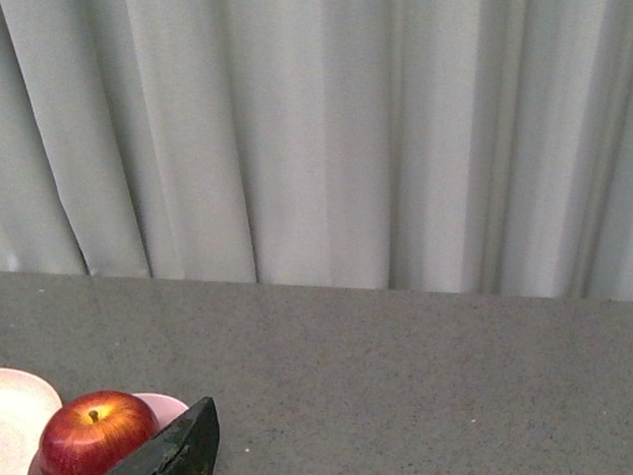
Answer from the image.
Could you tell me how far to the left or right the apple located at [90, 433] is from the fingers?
My estimate is 0.218 metres left.
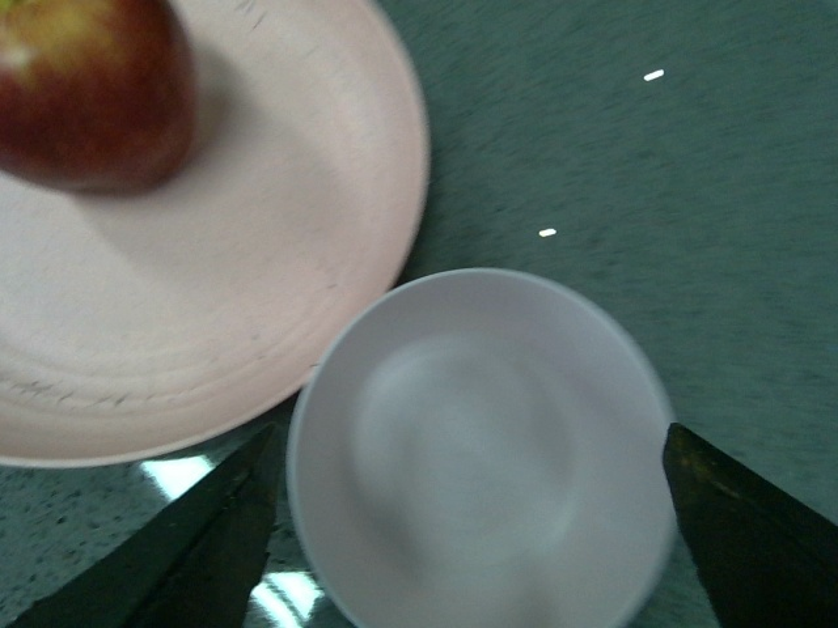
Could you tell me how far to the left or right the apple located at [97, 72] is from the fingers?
My estimate is 0.104 metres left.
